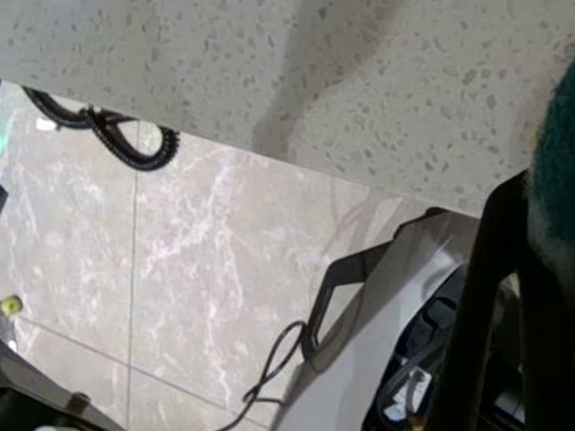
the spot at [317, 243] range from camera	1.39 m
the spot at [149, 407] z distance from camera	1.66 m
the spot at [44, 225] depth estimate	1.75 m
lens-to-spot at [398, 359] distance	1.07 m
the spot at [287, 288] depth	1.44 m
